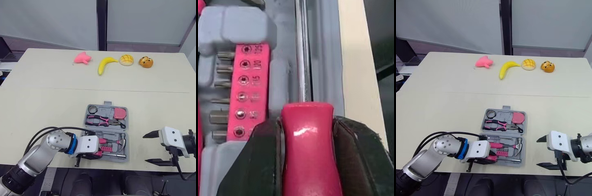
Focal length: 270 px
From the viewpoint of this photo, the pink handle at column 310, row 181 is 7.9 cm away.
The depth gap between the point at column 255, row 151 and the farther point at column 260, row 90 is 4.4 cm.
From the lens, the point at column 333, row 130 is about 9.3 cm away.
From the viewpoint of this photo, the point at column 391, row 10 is 26.7 cm away.
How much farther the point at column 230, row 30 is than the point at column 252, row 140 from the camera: 4.6 cm.
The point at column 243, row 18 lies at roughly 12.7 cm from the camera.
